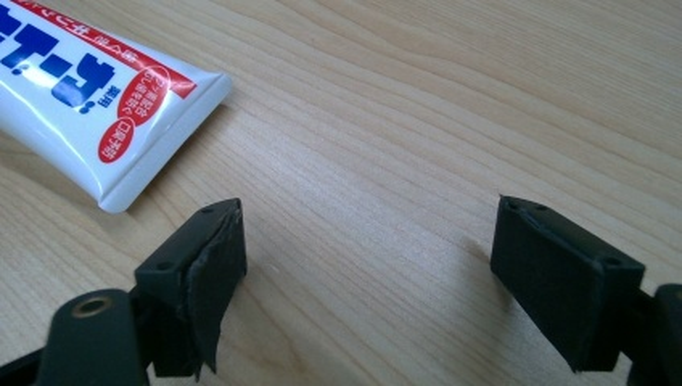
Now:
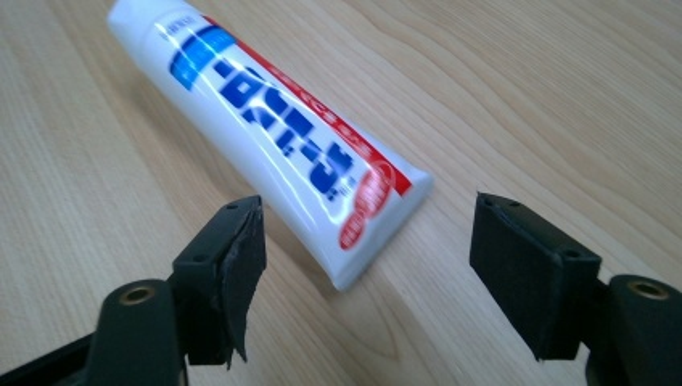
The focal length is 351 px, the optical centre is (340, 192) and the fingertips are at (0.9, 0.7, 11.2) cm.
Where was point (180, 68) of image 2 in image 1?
out of view
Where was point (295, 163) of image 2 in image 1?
[33, 80]
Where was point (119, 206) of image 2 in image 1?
out of view
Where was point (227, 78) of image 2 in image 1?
out of view
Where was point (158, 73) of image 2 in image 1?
out of view
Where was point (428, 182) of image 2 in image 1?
[223, 83]
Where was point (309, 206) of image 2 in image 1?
[56, 123]
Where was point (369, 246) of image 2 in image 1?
[146, 156]
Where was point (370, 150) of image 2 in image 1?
[137, 56]
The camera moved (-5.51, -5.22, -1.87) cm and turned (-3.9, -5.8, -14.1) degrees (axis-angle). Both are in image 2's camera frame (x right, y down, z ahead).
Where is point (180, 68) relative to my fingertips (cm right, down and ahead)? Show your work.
Match in image 1: out of view, so can't triangulate
Depth ~ 14.0 cm
Right of the camera = (x - centre x) * depth / focal length = (180 - 340) * 14.0 / 351 = -6.4 cm
Down from the camera = (y - centre y) * depth / focal length = (68 - 192) * 14.0 / 351 = -4.9 cm
From the fingertips = (right, down, depth) - fingertips = (-6.4, -4.9, 14.0) - (0.9, 0.7, 11.2) = (-7.3, -5.6, 2.8) cm
Between the fingers? no
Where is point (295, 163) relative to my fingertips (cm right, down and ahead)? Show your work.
Match in image 1: (33, 80)
Lens distortion: small
Without the rotation = (33, 80) rotated by (3.9, 5.8, 14.1) degrees = (119, -2)
Parallax in x = 119 - 295 = -176 px
Pixels from centre = 119 - 340 = -221 px
Depth = (focal length * move right - pixels from centre * move ahead) / parallax = (351 * (-5.51) - (-221) * (-1.87)) / (-176) = (-1934.01 - 413.27) / (-176) = -2347.28 / (-176) = 13.3 cm
Right of the camera = (x - centre x) * depth / focal length = (295 - 340) * 13.3 / 351 = -1.7 cm
Down from the camera = (y - centre y) * depth / focal length = (163 - 192) * 13.3 / 351 = -1.1 cm
From the fingertips = (right, down, depth) - fingertips = (-1.7, -1.1, 13.3) - (0.9, 0.7, 11.2) = (-2.6, -1.8, 2.1) cm
Between the fingers? no
